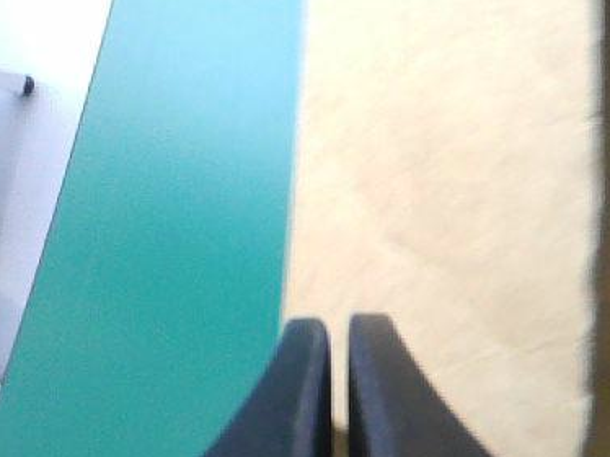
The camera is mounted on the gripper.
Q1. Camera-to-point at <111, 377> range?
A1. 54.4 cm

Q2. For the log: distance between the point at <212, 284> and the point at <237, 279>?
A2. 2.0 cm

Q3. How far away from the viewer does the point at <216, 451> sit?
A3. 8.4 cm

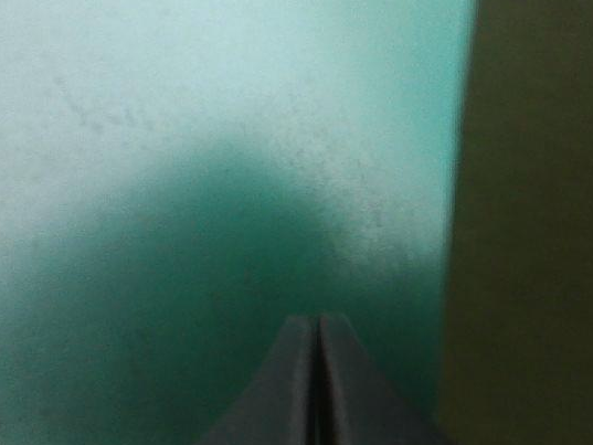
Q4. Camera-to-point at <2, 182> range?
A4. 24.8 cm

Q5. For the log: distance between the point at <184, 172> and the point at <27, 22>?
A5. 10.5 cm

Q6. How far away from the viewer does the point at <184, 172> sit?
A6. 30.8 cm

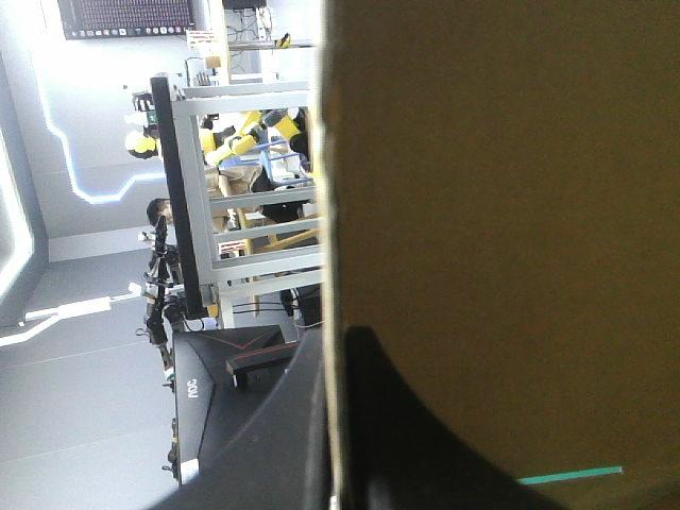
Q7. Camera-to-point at <38, 226> range?
A7. 467.7 cm

Q8. For the log: distance between the point at <38, 226> and the point at <80, 271>?
A8. 56.3 cm

Q9. How far away from the viewer does the point at <100, 122> sit?
A9. 463.6 cm

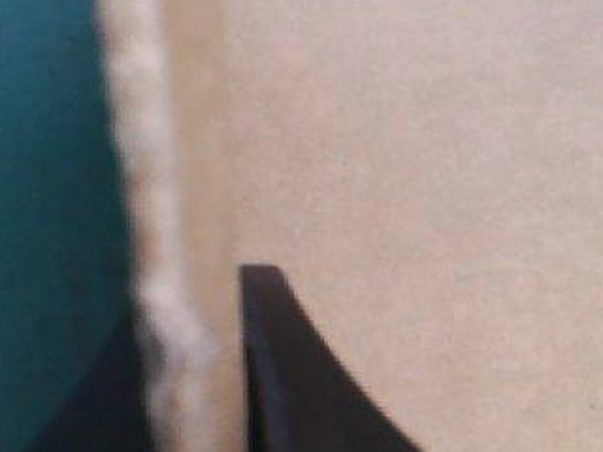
Q10. Camera-to-point at <394, 375> range?
A10. 18.2 cm

Q11. For the log: distance between the point at <379, 388> and the tray floor at <515, 63>?
A11. 6.5 cm

Q12. How far away from the viewer does the tray floor at <515, 63> sit?
A12. 16.5 cm

